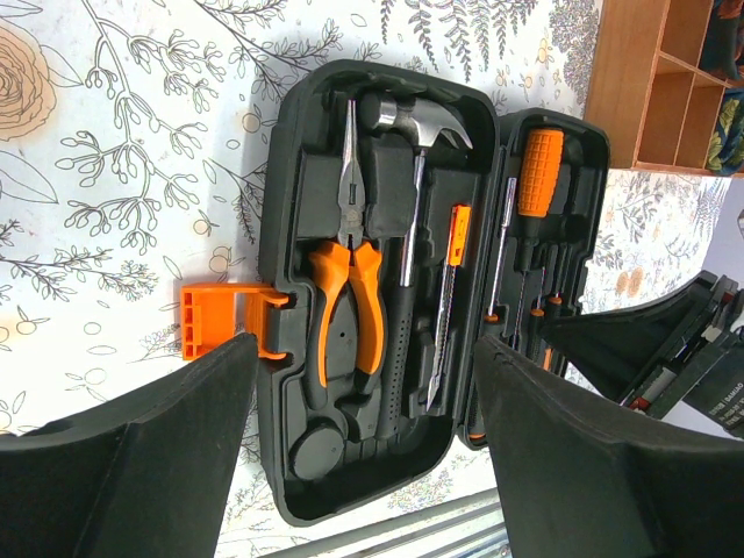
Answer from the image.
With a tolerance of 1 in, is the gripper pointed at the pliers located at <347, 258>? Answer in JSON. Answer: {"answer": false}
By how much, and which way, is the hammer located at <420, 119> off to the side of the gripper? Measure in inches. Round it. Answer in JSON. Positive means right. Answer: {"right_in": 1}
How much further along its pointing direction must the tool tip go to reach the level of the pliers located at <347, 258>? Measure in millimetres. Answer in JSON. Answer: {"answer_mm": 80}
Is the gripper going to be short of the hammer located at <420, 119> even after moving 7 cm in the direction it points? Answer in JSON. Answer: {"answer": true}
